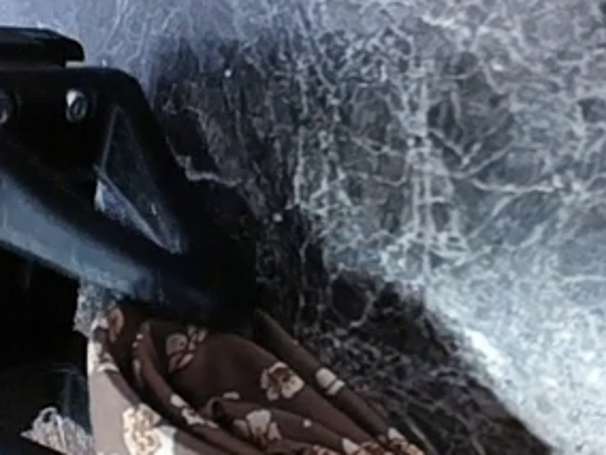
1. Distance from camera: which is greater, the surface at column 575, row 417 or the surface at column 406, row 69?
surface at column 406, row 69
2. Which one is less deep in the scene, the surface at column 553, row 129 or the surface at column 353, row 118?
surface at column 553, row 129
3. From this vantage point, how far off is the surface at column 560, row 165? [millimeters] Digits only.
79
4. Pick the farther one: the surface at column 376, row 289 or the surface at column 214, row 146.
surface at column 214, row 146
